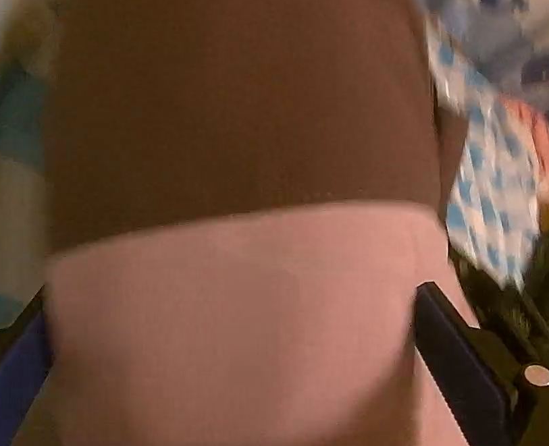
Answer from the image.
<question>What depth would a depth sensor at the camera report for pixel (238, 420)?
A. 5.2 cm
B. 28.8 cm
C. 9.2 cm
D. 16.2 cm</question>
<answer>C.</answer>
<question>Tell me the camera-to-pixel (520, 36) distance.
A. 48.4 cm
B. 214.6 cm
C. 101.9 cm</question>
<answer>C.</answer>
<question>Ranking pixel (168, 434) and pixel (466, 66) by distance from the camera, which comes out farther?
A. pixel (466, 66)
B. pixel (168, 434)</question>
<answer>A.</answer>
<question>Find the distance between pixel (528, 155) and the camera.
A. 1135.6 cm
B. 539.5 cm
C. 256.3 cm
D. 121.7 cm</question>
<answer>D.</answer>
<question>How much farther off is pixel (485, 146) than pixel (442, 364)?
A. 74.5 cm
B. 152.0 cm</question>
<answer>A.</answer>
